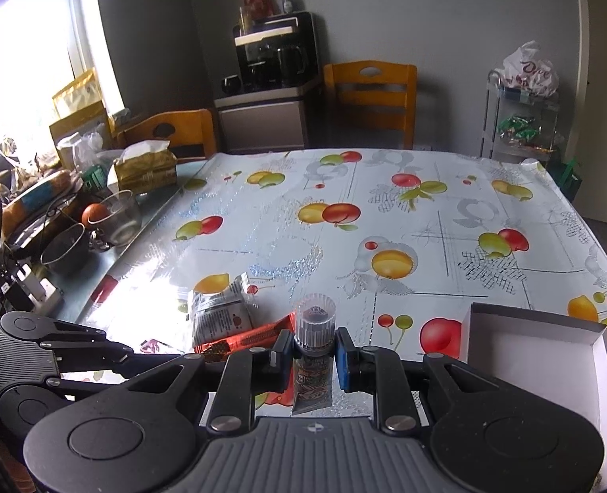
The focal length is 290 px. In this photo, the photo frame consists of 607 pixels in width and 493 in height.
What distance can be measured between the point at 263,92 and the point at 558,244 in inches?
45.02

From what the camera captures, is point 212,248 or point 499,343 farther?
point 212,248

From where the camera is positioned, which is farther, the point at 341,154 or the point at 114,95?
the point at 114,95

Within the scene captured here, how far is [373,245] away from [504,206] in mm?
262

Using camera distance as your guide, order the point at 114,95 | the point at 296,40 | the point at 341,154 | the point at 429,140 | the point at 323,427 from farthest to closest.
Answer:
1. the point at 429,140
2. the point at 296,40
3. the point at 114,95
4. the point at 341,154
5. the point at 323,427

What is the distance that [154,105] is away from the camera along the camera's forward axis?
1111 millimetres

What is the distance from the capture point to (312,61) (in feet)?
3.897

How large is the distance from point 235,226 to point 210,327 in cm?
21.6

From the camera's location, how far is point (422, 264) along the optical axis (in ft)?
1.181

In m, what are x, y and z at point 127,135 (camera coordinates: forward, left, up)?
(0.812, 0.591, 0.381)

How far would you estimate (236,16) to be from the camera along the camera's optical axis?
1.156 m

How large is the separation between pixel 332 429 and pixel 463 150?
158.7 cm

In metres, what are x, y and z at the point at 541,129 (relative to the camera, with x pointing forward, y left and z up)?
(0.942, -1.075, 0.564)

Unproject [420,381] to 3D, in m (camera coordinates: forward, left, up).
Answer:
(0.079, -0.036, -0.041)

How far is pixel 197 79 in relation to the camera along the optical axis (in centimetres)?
135.1

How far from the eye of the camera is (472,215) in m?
0.419

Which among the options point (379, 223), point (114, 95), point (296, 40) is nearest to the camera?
point (379, 223)

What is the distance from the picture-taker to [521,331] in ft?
0.790

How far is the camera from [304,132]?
3.874ft

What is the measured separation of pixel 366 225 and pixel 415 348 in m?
0.215

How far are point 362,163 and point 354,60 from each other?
0.954 meters

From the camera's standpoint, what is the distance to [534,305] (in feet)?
0.900

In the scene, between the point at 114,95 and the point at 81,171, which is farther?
the point at 114,95
